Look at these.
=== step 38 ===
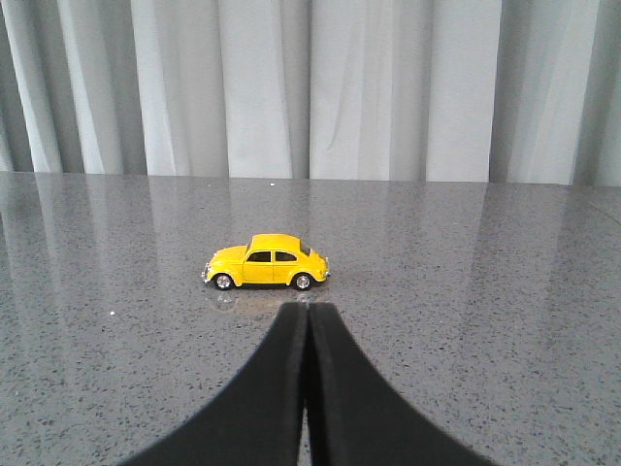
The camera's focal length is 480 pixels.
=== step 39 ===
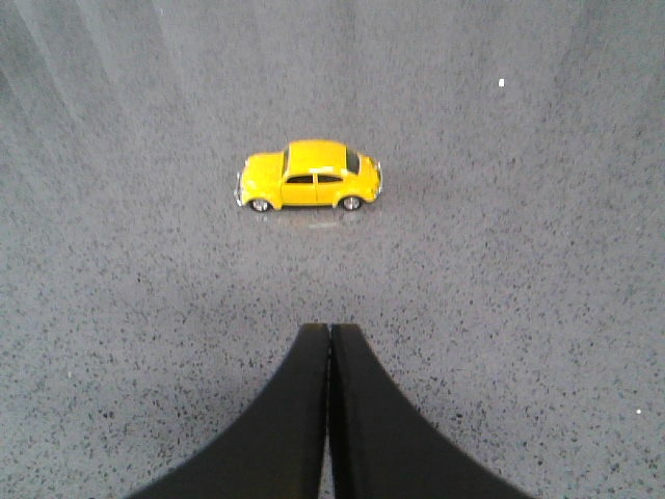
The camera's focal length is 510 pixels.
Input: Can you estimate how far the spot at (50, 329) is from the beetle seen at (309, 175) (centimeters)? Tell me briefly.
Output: The distance is about 19.7 cm.
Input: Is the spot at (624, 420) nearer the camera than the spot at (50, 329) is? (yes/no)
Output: yes
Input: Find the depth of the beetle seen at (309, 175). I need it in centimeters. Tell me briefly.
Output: It's about 36.2 cm away.
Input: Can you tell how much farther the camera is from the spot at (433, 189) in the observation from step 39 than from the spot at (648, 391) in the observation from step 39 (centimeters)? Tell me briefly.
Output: By about 10.2 cm.
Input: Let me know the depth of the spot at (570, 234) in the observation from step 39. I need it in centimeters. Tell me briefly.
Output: Somewhere near 36.1 cm.
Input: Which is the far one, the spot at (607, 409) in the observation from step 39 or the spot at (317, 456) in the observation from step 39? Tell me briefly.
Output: Looks like the spot at (607, 409) in the observation from step 39.
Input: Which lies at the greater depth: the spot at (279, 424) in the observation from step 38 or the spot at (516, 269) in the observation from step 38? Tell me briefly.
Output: The spot at (516, 269) in the observation from step 38, it's more distant.
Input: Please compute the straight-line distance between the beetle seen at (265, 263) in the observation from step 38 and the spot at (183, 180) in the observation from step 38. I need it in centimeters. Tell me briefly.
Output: Close to 37.2 cm.
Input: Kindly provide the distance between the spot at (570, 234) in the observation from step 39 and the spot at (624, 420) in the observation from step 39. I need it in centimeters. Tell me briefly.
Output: Straight line: 12.9 cm.
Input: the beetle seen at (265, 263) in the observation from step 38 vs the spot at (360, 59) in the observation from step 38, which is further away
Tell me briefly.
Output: The spot at (360, 59) in the observation from step 38 is the farther one.
